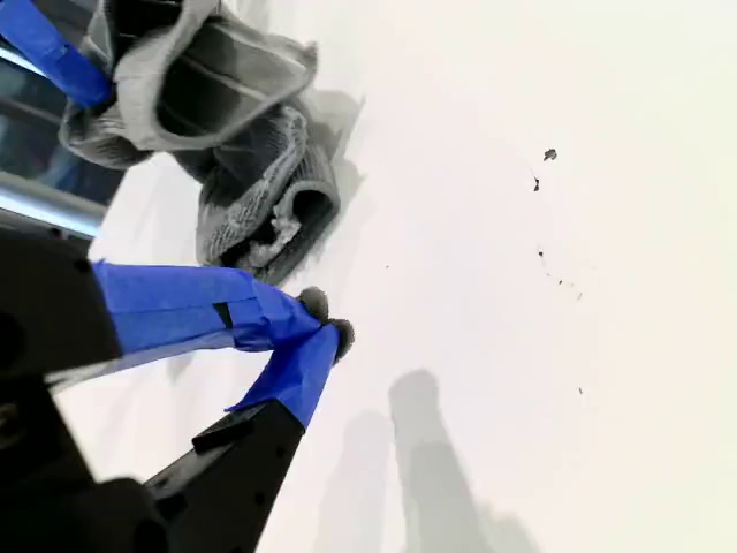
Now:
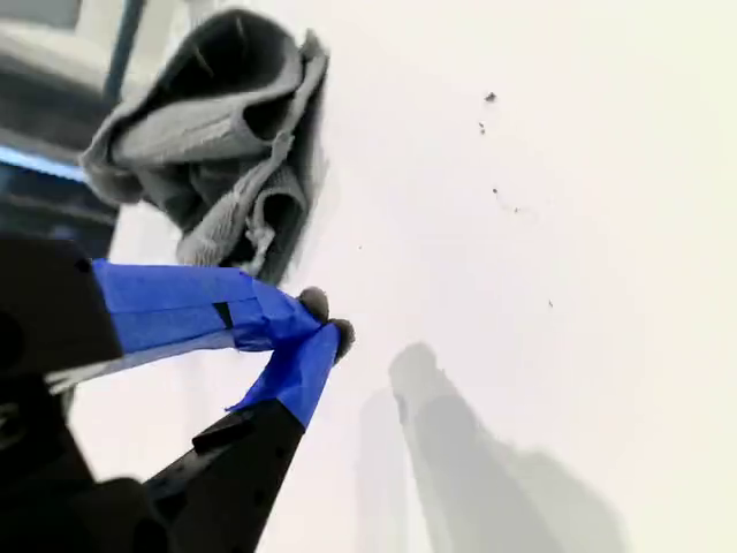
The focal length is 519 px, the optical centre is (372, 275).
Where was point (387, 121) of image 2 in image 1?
[436, 144]
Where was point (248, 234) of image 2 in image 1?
[273, 221]
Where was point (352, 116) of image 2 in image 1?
[402, 128]
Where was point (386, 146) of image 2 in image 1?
[430, 170]
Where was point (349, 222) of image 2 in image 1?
[377, 234]
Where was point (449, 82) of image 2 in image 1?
[507, 125]
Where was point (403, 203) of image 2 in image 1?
[436, 232]
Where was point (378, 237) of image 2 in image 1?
[404, 259]
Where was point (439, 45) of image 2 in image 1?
[504, 84]
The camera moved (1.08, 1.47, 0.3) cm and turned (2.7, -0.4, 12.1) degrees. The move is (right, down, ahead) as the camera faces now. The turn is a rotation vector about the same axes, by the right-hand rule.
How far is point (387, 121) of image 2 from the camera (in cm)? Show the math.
In image 1: (436, 144)
Lens distortion: small
Corrected for the turn = (436, 144) rotated by (-2.7, 0.4, -12.1) degrees = (413, 159)
Shift in y = 159 - 121 = 38 px
Pixels from centre = 159 - 275 = -116 px
Depth = (focal length * move down - pixels from centre * move ahead) / shift = (519 * 1.47 - (-116) * 0.3) / 38 = (762.93 - (-34.8)) / 38 = 797.73 / 38 = 21.0 cm
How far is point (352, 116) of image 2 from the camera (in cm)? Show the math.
In image 1: (402, 128)
Lens distortion: small
Corrected for the turn = (402, 128) rotated by (-2.7, 0.4, -12.1) degrees = (377, 151)
Shift in y = 151 - 116 = 35 px
Pixels from centre = 151 - 275 = -124 px
Depth = (focal length * move down - pixels from centre * move ahead) / shift = (519 * 1.47 - (-124) * 0.3) / 35 = (762.93 - (-37.2)) / 35 = 800.13 / 35 = 22.9 cm
